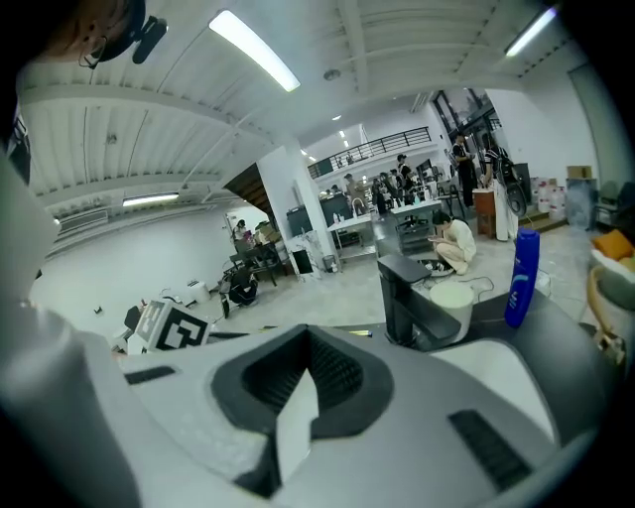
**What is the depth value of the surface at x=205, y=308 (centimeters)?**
292.7 centimeters

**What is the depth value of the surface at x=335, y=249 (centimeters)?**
289.2 centimeters

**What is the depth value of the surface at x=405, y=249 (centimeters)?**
230.6 centimeters

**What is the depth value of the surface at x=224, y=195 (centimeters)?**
416.0 centimeters

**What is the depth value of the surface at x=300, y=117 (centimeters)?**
215.1 centimeters

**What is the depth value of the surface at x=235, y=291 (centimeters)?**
222.6 centimeters

